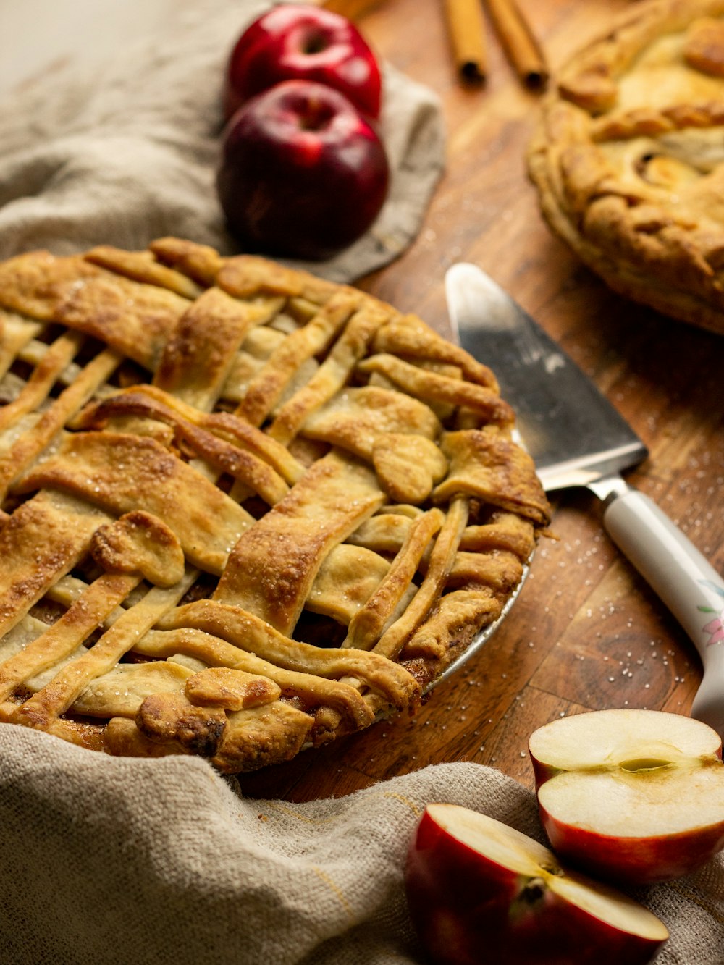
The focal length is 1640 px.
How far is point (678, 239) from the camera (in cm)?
69.8
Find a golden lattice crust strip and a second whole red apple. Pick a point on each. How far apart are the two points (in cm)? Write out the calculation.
Golden lattice crust strip: pixel (286, 651), depth: about 55.6 cm
Second whole red apple: pixel (301, 173), depth: about 72.9 cm
Gap across the image: about 19.4 cm
Depth gap = 72.9 - 55.6 = 17.3 cm
Straight-line distance = sqrt(gap across the image^2 + depth gap^2) = sqrt(19.4^2 + 17.3^2) = 26.0 cm
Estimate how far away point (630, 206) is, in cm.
72.8
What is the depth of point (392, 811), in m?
0.534
